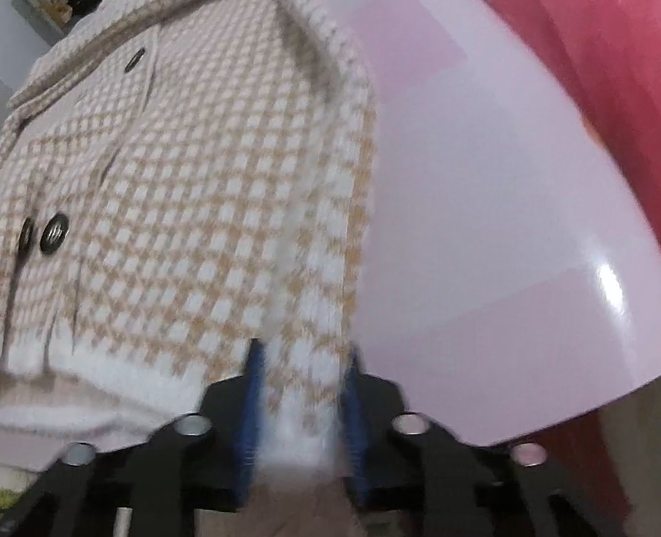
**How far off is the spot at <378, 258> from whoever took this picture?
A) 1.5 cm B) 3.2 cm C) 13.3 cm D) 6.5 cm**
C

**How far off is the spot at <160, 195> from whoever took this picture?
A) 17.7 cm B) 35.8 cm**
A

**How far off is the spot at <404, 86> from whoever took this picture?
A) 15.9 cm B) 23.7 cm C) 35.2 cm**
A

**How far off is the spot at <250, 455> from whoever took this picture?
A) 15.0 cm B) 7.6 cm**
B

